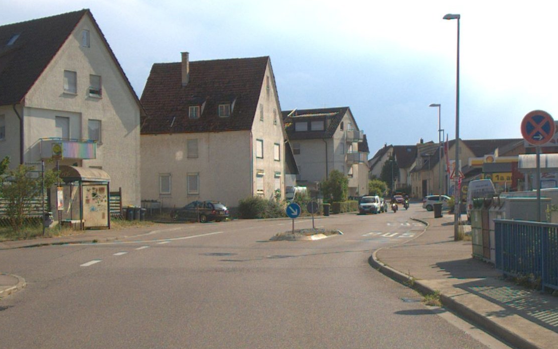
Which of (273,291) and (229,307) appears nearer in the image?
(229,307)

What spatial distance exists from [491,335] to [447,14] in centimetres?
2343

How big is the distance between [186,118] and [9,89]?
21.4m

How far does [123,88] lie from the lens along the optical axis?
5072 cm

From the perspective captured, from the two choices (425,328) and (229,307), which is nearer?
(425,328)

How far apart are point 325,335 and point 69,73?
41.1 meters

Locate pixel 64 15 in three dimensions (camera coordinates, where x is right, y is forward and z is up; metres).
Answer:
(-12.93, 48.72, 9.14)

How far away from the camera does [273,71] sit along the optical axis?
69.2 meters

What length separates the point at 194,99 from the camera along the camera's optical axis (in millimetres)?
64957

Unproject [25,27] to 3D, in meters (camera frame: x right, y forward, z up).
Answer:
(-15.85, 50.36, 8.75)

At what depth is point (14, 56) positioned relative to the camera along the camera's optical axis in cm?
4801

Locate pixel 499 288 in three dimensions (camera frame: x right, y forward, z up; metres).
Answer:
(3.28, 11.92, -1.62)

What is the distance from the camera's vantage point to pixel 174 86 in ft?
223

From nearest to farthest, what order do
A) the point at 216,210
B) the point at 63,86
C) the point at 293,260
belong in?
the point at 293,260, the point at 63,86, the point at 216,210

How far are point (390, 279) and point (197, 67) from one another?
184 feet

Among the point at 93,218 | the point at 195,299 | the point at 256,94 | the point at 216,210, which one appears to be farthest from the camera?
the point at 256,94

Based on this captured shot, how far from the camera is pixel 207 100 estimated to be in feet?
216

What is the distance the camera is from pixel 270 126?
225 ft

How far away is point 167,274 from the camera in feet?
52.3

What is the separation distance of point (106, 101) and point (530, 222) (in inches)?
1565

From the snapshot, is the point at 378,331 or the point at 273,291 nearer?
the point at 378,331

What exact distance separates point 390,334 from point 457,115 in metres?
22.7

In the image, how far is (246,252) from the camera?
23.6m
